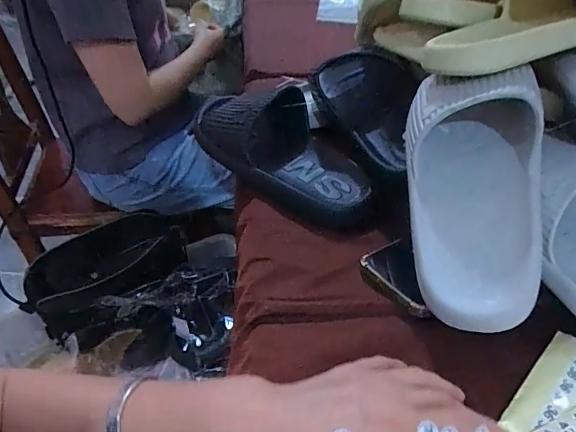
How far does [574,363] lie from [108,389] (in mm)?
330

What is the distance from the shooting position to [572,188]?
13.73 inches

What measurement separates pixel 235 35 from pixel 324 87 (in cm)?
74.9

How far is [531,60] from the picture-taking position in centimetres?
38.0

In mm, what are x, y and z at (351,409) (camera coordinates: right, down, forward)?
(34, 104, 235)

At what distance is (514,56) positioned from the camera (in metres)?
0.369

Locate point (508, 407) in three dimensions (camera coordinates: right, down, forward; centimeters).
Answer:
(14.9, 12.9, 29.5)

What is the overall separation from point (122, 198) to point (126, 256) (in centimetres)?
16.0

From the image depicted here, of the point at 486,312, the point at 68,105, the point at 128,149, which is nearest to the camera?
the point at 486,312

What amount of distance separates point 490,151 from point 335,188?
15.1 cm

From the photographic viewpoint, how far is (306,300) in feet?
1.175

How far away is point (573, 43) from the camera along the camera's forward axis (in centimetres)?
38.6

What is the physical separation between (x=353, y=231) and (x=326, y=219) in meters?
0.030

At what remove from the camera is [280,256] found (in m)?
0.396

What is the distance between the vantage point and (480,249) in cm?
32.9

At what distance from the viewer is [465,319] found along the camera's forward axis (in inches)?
12.20

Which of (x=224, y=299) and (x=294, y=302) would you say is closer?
(x=294, y=302)

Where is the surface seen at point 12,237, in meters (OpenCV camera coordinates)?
(-0.606, 0.048, 0.963)

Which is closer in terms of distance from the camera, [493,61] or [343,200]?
[493,61]

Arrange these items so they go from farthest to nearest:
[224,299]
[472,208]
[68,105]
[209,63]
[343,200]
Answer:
[209,63] → [68,105] → [224,299] → [343,200] → [472,208]

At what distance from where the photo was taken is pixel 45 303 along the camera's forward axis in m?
0.705

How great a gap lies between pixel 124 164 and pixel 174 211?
5.38 inches

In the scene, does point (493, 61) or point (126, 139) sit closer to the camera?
point (493, 61)
